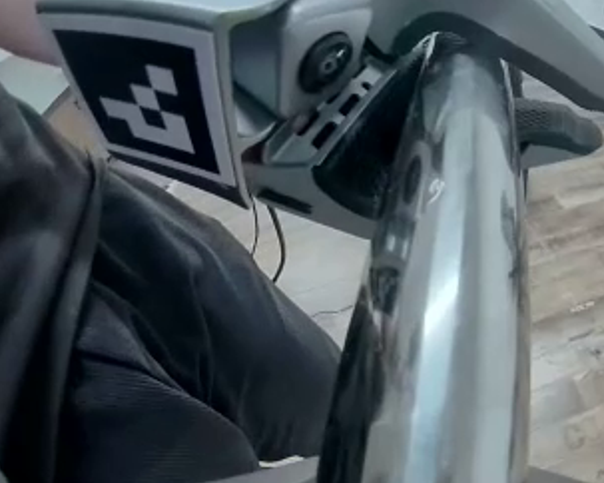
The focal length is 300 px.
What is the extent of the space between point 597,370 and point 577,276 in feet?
1.059

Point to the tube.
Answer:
(443, 306)

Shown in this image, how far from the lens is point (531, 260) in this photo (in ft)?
2.618

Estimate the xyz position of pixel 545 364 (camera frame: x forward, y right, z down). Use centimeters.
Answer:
(58.2, 63.9, 31.6)

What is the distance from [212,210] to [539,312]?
1.726 m

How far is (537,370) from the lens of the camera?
58.3 cm

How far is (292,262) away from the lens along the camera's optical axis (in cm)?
129.5

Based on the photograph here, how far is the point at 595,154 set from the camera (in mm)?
948

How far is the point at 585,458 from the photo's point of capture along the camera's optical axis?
1.249 ft

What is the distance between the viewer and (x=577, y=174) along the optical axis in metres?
0.928

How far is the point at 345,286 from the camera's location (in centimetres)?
108.8

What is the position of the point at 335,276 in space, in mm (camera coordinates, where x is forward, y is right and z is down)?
(1141, 123, 129)

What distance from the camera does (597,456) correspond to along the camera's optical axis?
366 mm

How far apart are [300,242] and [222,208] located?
0.672 meters

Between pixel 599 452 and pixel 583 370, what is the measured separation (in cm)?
23.0
